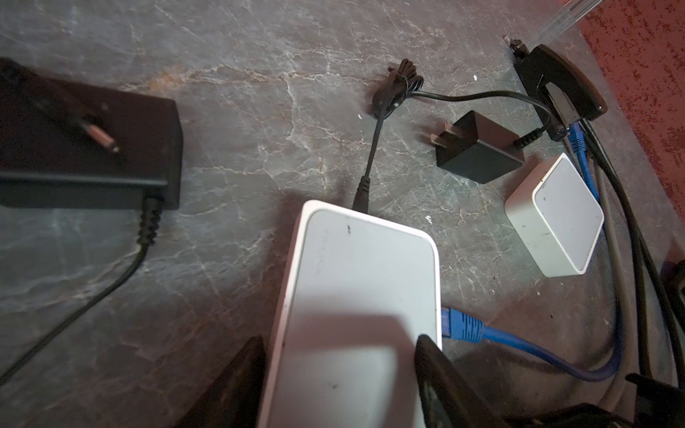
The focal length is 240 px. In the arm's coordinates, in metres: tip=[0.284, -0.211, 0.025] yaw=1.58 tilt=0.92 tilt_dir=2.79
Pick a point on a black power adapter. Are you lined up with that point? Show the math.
Black power adapter: pixel (58, 171)
Where the gripper would land if it went straight down: (337, 351)
Error right in the picture ≈ -0.092 m
Error up in the picture ≈ 0.050 m
Picture right, in the arm's axes = (cos(yaw), sin(yaw)) = (cos(1.58), sin(1.58)) = (-0.009, 1.000)
Picture up, in the arm's axes = (-sin(yaw), cos(yaw)) = (-1.000, -0.009)
Move = error right × picture right + error up × picture up = -0.092 × (-0.009, 1.000) + 0.050 × (-1.000, -0.009) = (-0.049, -0.092) m
Goal = tip + move = (0.284, -0.211) + (-0.049, -0.092) = (0.235, -0.303) m
Length of the move = √((-0.049)² + (-0.092)²) = 0.104 m
Lined up (within 0.02 m)? 0.104 ≥ 0.02, so no
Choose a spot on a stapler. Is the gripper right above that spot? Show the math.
Stapler: pixel (555, 82)
Where the gripper would land if it went straight down: (337, 351)
Error right in the picture ≈ 0.267 m
Error up in the picture ≈ 0.241 m
Picture right, in the arm's axes = (cos(yaw), sin(yaw)) = (cos(1.58), sin(1.58)) = (-0.009, 1.000)
Picture up, in the arm's axes = (-sin(yaw), cos(yaw)) = (-1.000, -0.009)
Move = error right × picture right + error up × picture up = 0.267 × (-0.009, 1.000) + 0.241 × (-1.000, -0.009) = (-0.243, 0.265) m
Goal = tip + move = (0.284, -0.211) + (-0.243, 0.265) = (0.041, 0.054) m
Length of the move = √((-0.243)² + 0.265²) = 0.360 m
Lined up (within 0.02 m)? 0.360 ≥ 0.02, so no
